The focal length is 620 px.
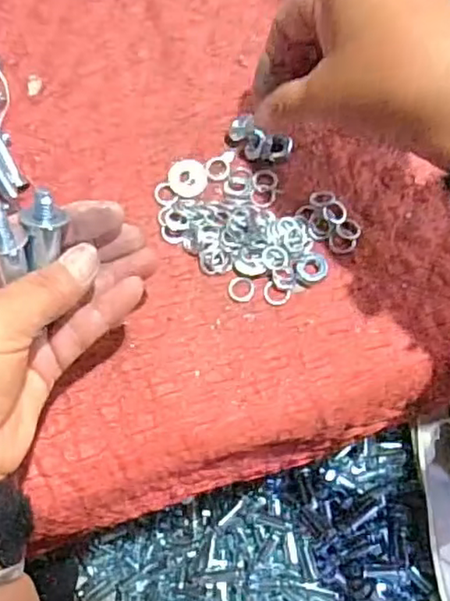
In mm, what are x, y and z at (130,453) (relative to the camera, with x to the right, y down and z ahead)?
(-50, 81, 318)

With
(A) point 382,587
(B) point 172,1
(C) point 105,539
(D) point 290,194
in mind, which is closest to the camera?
(D) point 290,194

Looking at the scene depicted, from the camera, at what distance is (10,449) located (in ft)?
0.794

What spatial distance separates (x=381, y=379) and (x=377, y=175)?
0.115 meters

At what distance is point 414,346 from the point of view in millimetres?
337

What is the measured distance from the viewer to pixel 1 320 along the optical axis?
232 mm

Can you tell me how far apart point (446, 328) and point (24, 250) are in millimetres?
218

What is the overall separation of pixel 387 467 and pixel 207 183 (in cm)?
48.3

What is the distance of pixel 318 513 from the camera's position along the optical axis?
65.1 centimetres

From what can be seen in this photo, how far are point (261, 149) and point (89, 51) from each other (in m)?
0.125

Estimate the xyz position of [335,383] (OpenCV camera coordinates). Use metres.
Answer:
(0.058, 0.045, 0.332)

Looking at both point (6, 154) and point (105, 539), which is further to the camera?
point (105, 539)

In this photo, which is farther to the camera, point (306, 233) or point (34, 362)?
point (306, 233)

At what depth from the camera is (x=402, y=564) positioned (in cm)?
64.4

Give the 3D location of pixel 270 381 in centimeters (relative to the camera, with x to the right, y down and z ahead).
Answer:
(2.4, 4.4, 33.1)

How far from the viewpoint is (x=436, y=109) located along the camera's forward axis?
25.8cm

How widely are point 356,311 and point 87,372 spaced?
0.148 m

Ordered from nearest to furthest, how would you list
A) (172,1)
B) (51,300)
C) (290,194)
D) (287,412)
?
(51,300)
(287,412)
(290,194)
(172,1)

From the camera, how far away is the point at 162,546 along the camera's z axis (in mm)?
687

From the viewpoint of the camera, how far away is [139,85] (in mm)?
388

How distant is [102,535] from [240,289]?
47.9 cm

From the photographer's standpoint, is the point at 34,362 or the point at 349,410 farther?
the point at 349,410

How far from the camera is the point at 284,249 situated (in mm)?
348
